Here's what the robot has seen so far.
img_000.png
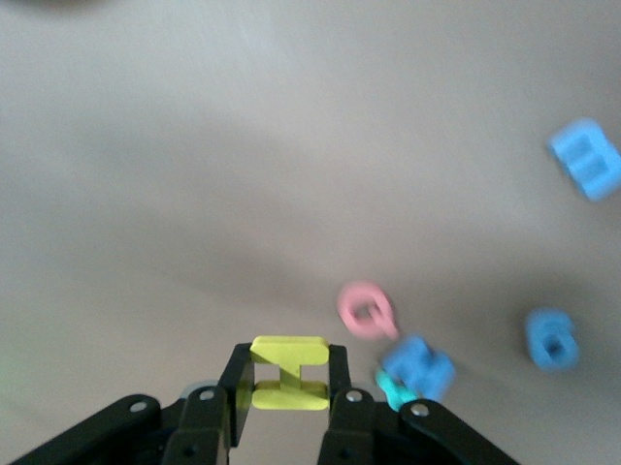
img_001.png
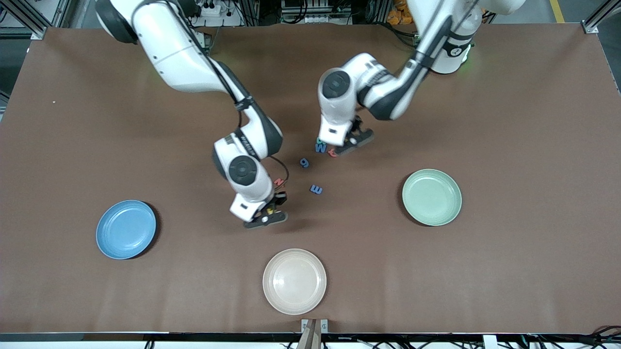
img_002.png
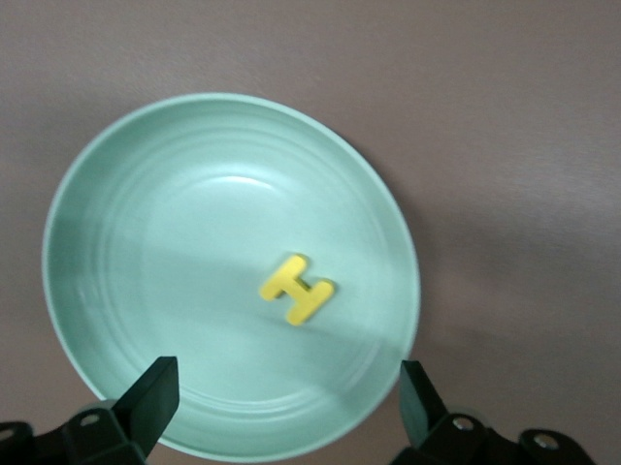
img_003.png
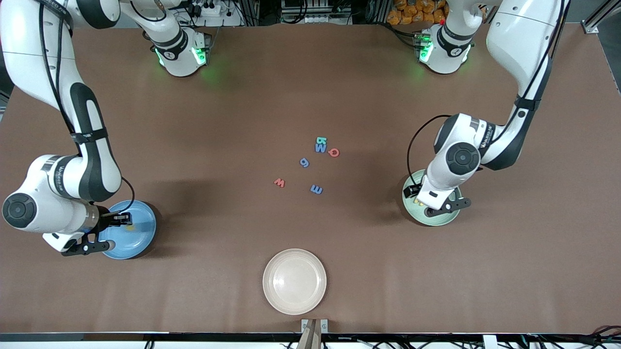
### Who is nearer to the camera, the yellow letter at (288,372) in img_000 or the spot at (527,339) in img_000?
yellow letter at (288,372) in img_000

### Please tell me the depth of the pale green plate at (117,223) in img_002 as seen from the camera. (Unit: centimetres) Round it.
22

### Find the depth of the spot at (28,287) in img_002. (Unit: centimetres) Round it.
24

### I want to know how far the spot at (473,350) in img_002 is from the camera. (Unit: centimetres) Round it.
21

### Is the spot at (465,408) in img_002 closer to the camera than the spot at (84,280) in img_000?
yes

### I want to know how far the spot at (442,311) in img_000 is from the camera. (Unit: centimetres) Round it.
24

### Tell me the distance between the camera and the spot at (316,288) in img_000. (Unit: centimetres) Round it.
25

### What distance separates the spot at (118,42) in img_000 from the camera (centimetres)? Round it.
24

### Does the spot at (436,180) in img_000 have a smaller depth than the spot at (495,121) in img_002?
no

